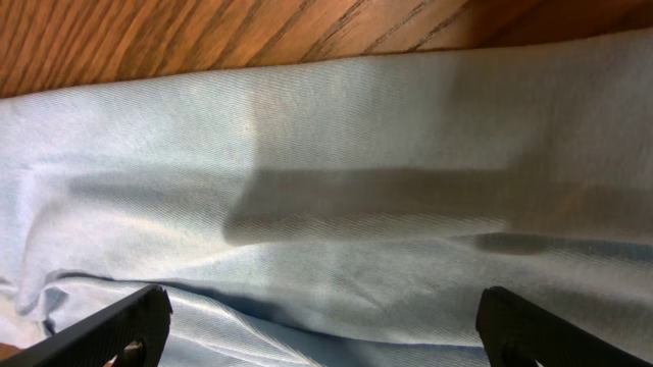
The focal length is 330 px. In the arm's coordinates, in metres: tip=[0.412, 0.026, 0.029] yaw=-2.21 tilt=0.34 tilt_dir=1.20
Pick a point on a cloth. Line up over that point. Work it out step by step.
Cloth: pixel (330, 193)
Going straight down, the gripper lands at: (354, 230)
Error right in the picture ≈ -0.010 m
Error up in the picture ≈ 0.014 m
Picture right, in the arm's axes = (cos(yaw), sin(yaw)) = (cos(-2.21), sin(-2.21)) = (-0.597, -0.803)
Picture up, in the arm's axes = (-sin(yaw), cos(yaw)) = (0.803, -0.597)
Move = error right × picture right + error up × picture up = -0.010 × (-0.597, -0.803) + 0.014 × (0.803, -0.597) = (0.017, 0.000) m
Target = tip + move = (0.412, 0.026) + (0.017, 0.000) = (0.429, 0.026) m
Length of the move = √(0.017² + 0.000²) = 0.017 m
Lined up to begin with (within 0.02 m)? 0.017 < 0.02, so yes
